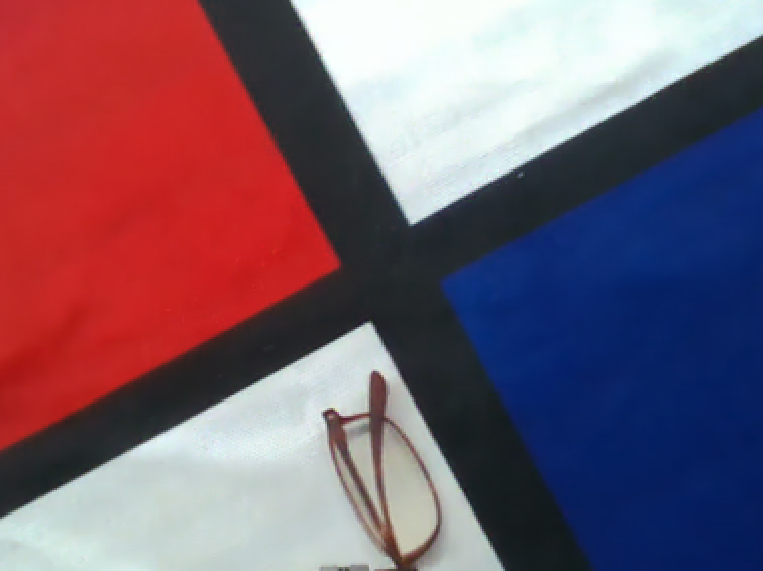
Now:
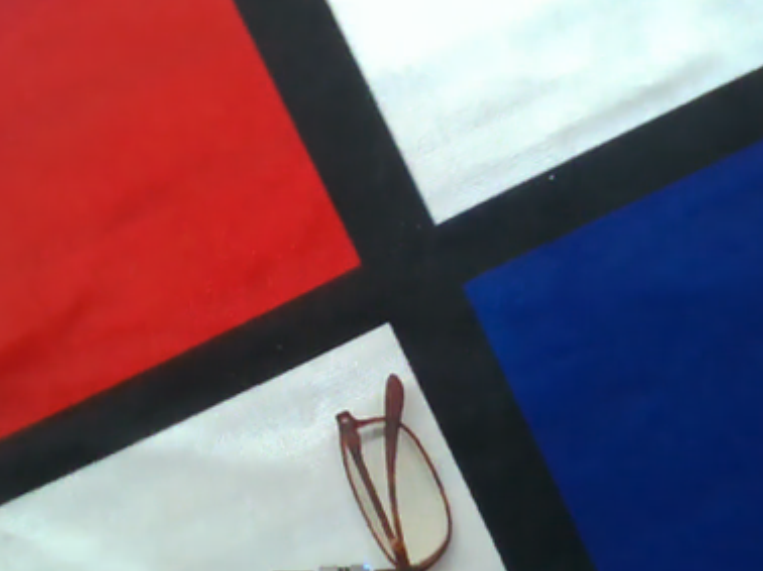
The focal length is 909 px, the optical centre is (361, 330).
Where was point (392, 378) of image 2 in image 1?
[375, 374]
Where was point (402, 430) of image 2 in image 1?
[387, 424]
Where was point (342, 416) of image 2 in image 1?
[327, 413]
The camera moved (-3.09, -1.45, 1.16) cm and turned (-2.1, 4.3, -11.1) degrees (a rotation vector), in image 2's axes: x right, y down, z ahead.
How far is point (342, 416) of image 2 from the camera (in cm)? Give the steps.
In image 1: (327, 413)
Lens distortion: small
Corrected for the turn = (327, 413) rotated by (2.1, -4.3, 11.1) degrees = (247, 365)
Disparity in x = 247 − 342 = -95 px
Pixels from centre = 247 − 361 = -114 px
Depth = (focal length × move right − pixels from centre × move ahead) / disparity = (909 × (-3.09) − (-114) × 1.16) / (-95) = (-2808.81 − (-132.24)) / (-95) = -2676.57 / (-95) = 28.2 cm
